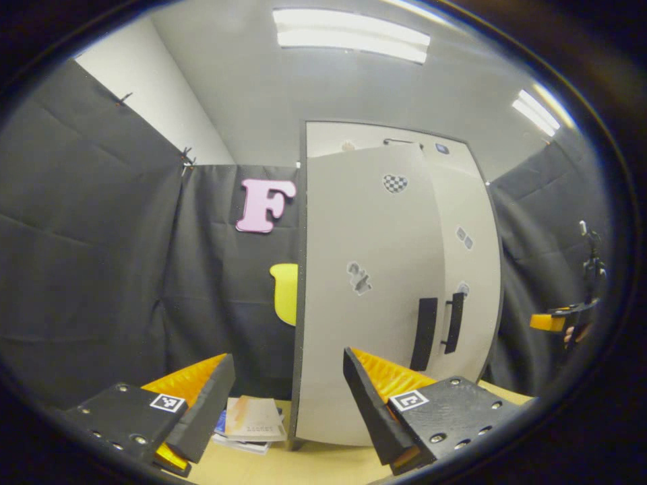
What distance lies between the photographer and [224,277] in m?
0.779

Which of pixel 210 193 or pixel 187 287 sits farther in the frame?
pixel 210 193

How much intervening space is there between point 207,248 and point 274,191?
1.415 feet

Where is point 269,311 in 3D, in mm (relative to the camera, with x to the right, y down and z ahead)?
(-201, 304, 771)

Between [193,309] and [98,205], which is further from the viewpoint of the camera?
[193,309]

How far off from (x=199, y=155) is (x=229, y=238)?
820 mm

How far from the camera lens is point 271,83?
3.600 feet

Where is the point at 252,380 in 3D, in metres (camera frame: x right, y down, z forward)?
(-0.246, 0.617, 0.650)

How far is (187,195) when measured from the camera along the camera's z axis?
0.855m

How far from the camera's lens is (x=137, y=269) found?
576 millimetres

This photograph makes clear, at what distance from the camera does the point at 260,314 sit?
2.490ft

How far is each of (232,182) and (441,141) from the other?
910mm

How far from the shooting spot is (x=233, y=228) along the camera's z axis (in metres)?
0.864

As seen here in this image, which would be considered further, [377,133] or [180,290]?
[180,290]

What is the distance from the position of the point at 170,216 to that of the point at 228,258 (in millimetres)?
377

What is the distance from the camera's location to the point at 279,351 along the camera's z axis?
0.715 metres

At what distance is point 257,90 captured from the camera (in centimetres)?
115.3

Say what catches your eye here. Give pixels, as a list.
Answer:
- handle (425, 334)
